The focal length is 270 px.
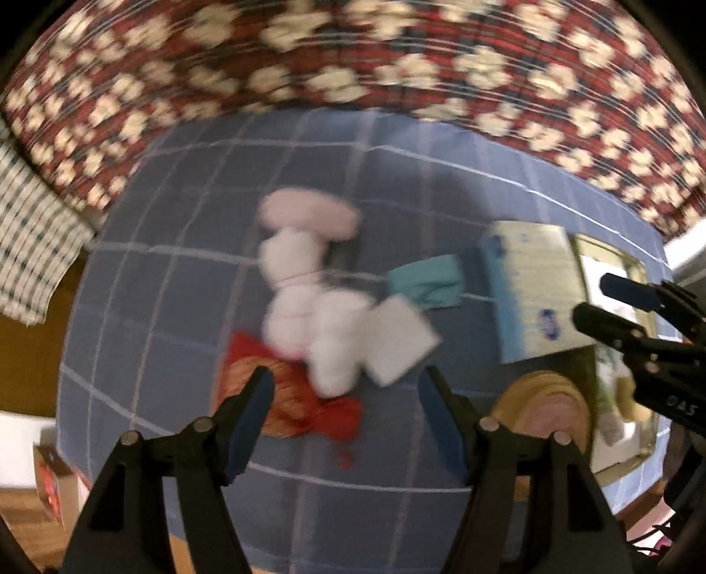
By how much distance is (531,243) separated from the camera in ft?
0.660

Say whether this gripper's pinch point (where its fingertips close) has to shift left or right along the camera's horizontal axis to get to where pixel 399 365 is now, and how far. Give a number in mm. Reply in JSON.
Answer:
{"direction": "right", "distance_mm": 41}

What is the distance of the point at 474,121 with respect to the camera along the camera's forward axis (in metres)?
0.311

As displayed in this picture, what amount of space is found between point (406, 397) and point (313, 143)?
0.317 metres

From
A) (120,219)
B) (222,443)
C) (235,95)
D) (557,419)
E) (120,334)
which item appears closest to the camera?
(222,443)

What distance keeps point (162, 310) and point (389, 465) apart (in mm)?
261

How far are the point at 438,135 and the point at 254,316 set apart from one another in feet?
1.130

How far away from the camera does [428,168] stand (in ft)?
0.969

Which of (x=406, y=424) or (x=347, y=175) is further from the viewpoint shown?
(x=347, y=175)

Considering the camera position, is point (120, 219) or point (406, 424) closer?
point (406, 424)

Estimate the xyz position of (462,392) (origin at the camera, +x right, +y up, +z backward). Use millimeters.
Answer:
(104, -80, -213)

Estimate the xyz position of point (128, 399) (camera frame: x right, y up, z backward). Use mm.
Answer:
(-224, -101, -198)

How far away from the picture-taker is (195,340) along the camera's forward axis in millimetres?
223

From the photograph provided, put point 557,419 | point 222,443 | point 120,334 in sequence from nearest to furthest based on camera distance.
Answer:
point 222,443 → point 557,419 → point 120,334

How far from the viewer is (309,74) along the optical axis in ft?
0.869

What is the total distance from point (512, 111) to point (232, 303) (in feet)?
1.488

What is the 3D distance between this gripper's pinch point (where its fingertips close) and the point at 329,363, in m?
0.049

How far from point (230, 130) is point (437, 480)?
1.671 feet

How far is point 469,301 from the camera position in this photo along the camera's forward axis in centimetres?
24.0

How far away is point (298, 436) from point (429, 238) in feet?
0.737

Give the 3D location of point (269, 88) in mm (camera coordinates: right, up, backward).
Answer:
(-110, 311, -290)

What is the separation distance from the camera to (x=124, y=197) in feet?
0.946

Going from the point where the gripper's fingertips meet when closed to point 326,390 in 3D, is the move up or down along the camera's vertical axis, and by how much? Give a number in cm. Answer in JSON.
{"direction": "down", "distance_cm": 3.0}

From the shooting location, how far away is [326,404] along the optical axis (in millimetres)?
191

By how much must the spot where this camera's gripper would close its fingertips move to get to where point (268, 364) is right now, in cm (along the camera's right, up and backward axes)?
(-5.6, -1.1, -5.5)

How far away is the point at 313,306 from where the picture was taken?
18.6cm

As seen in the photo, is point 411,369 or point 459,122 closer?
point 411,369
